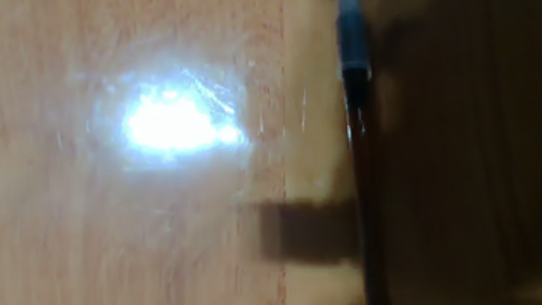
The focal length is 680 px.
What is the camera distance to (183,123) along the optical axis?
340 millimetres

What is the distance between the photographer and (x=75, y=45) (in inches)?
13.20

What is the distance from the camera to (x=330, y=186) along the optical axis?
34.5 cm

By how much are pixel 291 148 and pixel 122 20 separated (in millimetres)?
105

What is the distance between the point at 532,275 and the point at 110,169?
0.225m

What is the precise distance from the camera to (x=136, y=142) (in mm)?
340

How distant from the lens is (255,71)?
339 mm

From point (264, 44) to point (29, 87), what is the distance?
118 mm

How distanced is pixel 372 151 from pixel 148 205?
11.7 cm

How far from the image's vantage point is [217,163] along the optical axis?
1.123 feet

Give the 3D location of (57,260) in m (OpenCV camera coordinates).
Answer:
(-0.109, 0.056, 0.344)

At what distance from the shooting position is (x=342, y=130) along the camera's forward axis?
343 millimetres

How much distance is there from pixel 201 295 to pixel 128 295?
38mm

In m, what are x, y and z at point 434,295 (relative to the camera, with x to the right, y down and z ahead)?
(0.086, 0.075, 0.352)

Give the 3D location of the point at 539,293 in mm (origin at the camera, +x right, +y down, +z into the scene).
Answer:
(141, 74, 354)

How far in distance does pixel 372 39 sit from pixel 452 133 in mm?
63

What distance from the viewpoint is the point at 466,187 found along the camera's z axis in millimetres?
347

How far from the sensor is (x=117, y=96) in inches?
13.30
